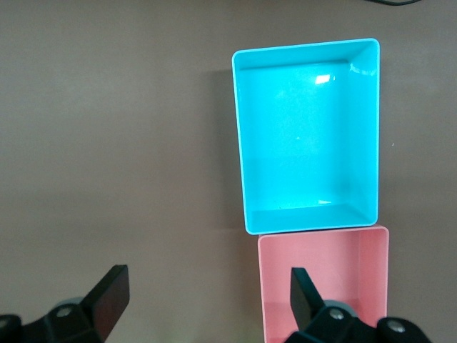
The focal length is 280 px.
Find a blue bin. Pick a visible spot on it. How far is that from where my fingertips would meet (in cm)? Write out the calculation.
Where the fingertips would meet: at (212, 273), depth: about 16.4 cm
Blue bin: at (307, 99), depth: about 56.3 cm
Forward = object depth - fingertip depth = 56.3 - 16.4 = 39.9 cm
Right of the fingertips: about 16.8 cm
Down from the fingertips: about -20.9 cm
Total distance = sqrt(forward^2 + right^2 + down^2) = sqrt(39.9^2 + 16.8^2 + (-20.9)^2) = 48.1 cm
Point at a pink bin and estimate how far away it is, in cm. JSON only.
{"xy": [345, 261], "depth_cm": 60.9}
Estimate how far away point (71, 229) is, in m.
0.616
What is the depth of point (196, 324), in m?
0.647
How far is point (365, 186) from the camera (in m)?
0.524
